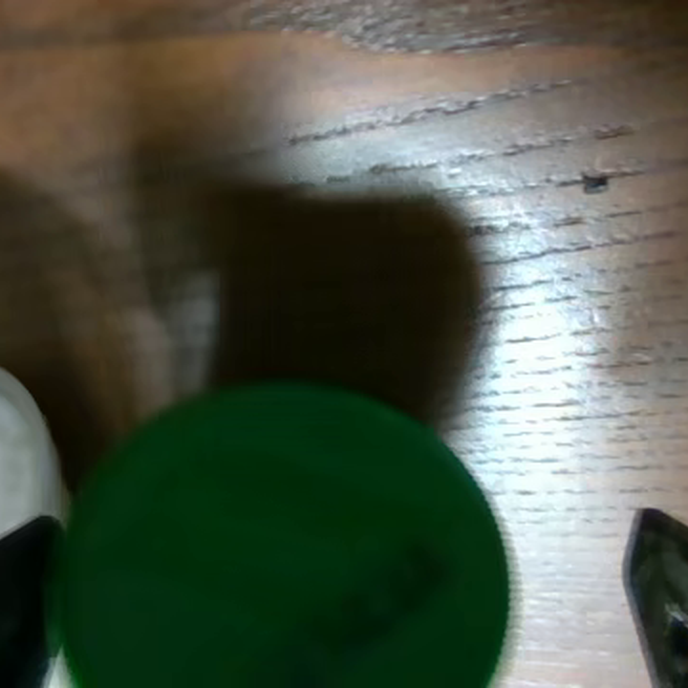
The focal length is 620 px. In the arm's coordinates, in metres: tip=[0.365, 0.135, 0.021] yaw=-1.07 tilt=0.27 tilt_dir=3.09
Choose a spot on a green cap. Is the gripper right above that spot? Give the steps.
Green cap: pixel (285, 560)
Going straight down, the gripper lands at: (361, 416)
Error right in the image ≈ -0.005 m
Error up in the image ≈ 0.016 m (measured in the arm's xy plane; from this camera angle, the point appears below the landing spot)
Image right, in the arm's axes = (cos(yaw), sin(yaw)) = (cos(-1.07), sin(-1.07)) = (0.480, -0.877)
Image up, in the arm's axes = (-sin(yaw), cos(yaw)) = (0.877, 0.480)
Move = error right × image right + error up × image up = -0.005 × (0.480, -0.877) + 0.016 × (0.877, 0.480) = (0.012, 0.012) m
Goal = tip + move = (0.365, 0.135) + (0.012, 0.012) = (0.377, 0.147) m
Distance to move = √(0.012² + 0.012²) = 0.017 m
Lined up (within 0.02 m)? 0.017 < 0.02, so yes
